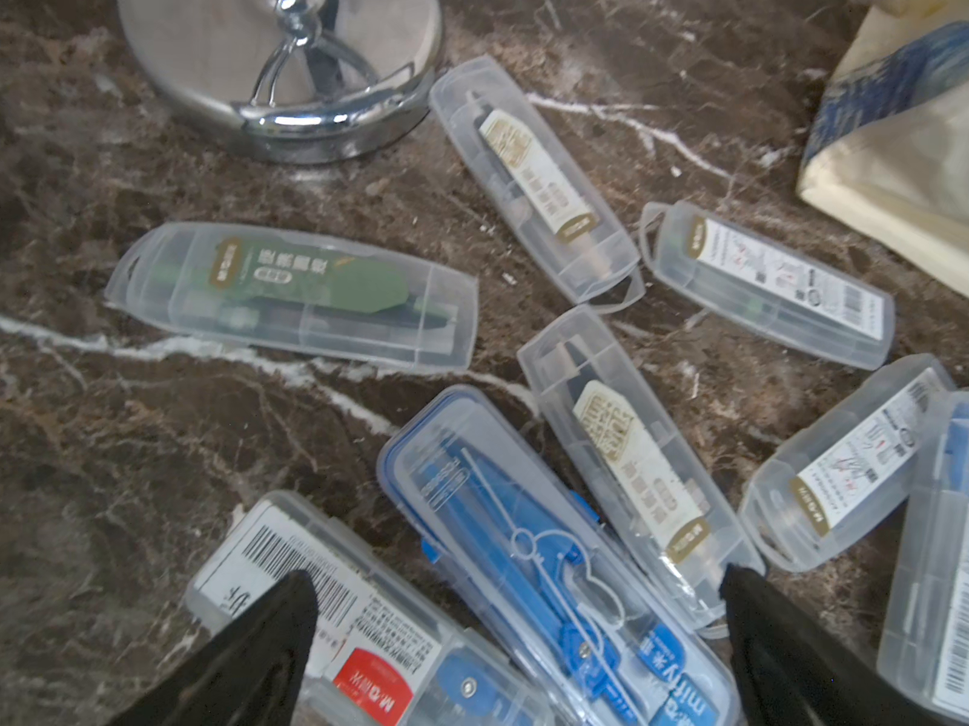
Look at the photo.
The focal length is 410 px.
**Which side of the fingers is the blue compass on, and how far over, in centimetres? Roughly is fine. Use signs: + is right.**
+1

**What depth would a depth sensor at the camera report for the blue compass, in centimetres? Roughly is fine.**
15

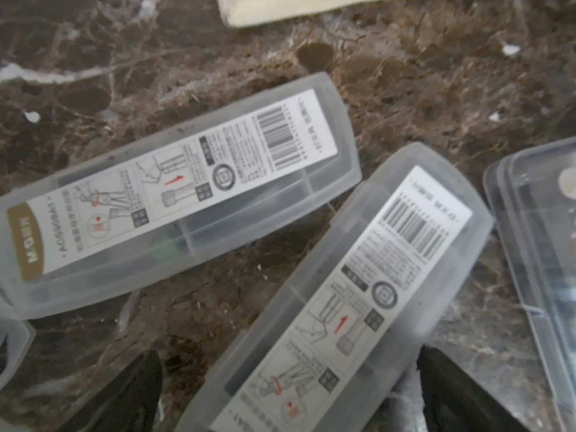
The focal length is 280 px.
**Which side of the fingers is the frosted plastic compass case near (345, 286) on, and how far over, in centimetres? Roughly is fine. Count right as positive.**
+2

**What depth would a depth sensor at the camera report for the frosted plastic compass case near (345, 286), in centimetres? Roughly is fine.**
9

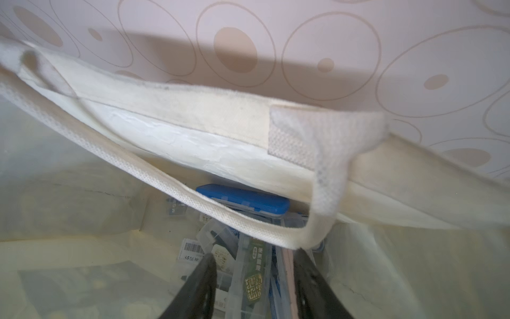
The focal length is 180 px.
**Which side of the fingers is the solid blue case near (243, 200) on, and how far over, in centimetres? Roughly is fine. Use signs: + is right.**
-2

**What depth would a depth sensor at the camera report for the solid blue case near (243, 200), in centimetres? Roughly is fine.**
27

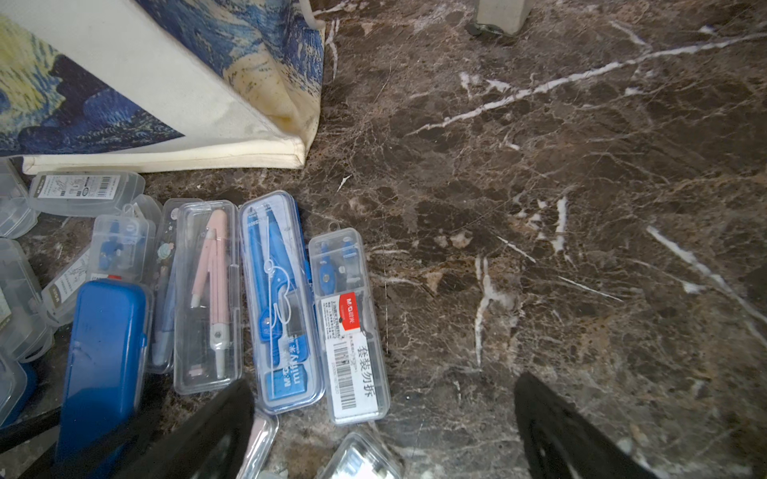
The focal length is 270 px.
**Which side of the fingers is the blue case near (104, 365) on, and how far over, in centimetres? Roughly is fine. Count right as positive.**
-20

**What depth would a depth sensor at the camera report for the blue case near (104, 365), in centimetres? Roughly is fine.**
20

